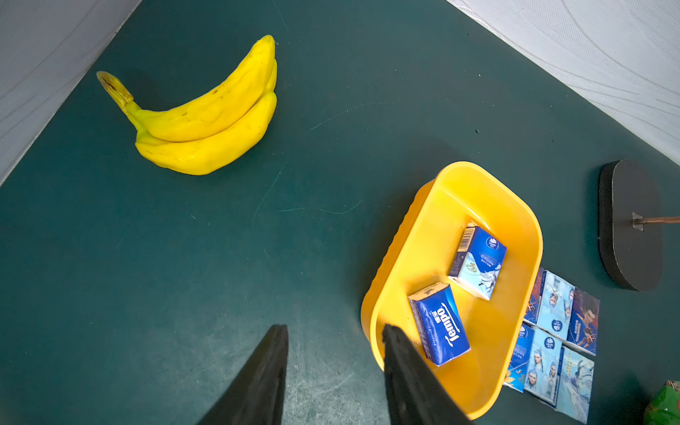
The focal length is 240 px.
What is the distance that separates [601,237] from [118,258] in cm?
68.6

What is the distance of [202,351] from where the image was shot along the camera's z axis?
0.815 ft

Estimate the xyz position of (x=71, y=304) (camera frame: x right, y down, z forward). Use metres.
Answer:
(-0.258, 0.089, 0.230)

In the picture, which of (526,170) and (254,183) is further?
(526,170)

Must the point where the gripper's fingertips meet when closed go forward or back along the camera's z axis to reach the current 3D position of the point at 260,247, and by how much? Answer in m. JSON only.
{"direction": "forward", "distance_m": 0.182}

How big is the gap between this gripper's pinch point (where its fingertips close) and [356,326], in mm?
211

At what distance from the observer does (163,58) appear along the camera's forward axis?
0.28 m

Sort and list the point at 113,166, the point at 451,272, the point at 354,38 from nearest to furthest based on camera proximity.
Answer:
the point at 113,166 < the point at 451,272 < the point at 354,38

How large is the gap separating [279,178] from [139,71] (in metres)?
0.20

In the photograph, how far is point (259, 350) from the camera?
3.24 inches

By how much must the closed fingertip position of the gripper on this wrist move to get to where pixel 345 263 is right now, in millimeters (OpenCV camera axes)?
(11, 15, 201)

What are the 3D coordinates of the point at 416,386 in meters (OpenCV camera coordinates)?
(0.022, 0.046, 0.066)

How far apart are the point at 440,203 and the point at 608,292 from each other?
0.33 m

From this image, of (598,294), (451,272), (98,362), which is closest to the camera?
(98,362)

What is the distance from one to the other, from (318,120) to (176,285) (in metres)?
0.24

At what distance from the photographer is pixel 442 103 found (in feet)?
1.20

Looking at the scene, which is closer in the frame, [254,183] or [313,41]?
[254,183]

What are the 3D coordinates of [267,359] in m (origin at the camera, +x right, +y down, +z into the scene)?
(-0.021, 0.044, 0.074)

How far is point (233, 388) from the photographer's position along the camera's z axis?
0.07 metres

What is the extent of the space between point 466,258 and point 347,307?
0.540 feet

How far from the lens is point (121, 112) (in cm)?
26.5

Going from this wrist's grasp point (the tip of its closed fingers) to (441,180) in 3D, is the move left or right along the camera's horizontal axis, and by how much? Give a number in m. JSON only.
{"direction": "right", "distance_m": 0.120}

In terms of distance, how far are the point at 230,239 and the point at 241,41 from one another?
23.8 centimetres

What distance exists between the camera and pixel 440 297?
0.29m

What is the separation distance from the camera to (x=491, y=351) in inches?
10.84

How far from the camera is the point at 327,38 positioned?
0.34 metres

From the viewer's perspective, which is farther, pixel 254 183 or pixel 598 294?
pixel 598 294
